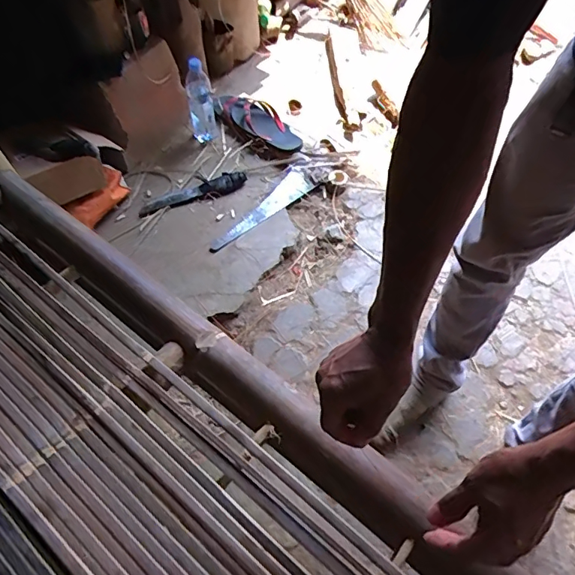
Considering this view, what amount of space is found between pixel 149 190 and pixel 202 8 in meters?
0.63

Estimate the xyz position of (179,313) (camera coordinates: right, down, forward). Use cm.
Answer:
(-16.4, 3.9, 72.4)

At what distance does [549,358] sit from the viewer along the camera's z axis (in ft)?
3.50

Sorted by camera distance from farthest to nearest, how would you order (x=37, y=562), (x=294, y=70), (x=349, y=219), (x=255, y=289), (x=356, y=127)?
(x=294, y=70) > (x=356, y=127) > (x=349, y=219) > (x=255, y=289) > (x=37, y=562)

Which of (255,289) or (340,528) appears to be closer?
(340,528)

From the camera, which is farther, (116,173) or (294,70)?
(294,70)

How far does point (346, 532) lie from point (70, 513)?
13.05 inches

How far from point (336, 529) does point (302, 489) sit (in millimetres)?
61

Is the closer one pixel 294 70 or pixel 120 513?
pixel 120 513

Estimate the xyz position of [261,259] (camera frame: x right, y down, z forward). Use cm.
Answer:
(-6.4, -7.0, 118.7)

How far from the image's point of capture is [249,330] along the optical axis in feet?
3.60

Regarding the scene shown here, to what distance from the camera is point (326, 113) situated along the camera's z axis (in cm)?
145.9

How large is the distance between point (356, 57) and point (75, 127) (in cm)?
92.5

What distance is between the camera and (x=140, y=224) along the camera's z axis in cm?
122.5

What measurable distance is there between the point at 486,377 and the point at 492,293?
1.185ft

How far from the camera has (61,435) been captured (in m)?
0.62

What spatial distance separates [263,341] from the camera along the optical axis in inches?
42.66

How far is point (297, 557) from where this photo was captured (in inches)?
21.89

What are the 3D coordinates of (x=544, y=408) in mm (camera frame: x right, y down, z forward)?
(432, 204, 805)

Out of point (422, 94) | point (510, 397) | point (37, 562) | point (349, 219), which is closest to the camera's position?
point (422, 94)

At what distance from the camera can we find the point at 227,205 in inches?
49.79

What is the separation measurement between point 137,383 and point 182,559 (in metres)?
0.23

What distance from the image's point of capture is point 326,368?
474mm
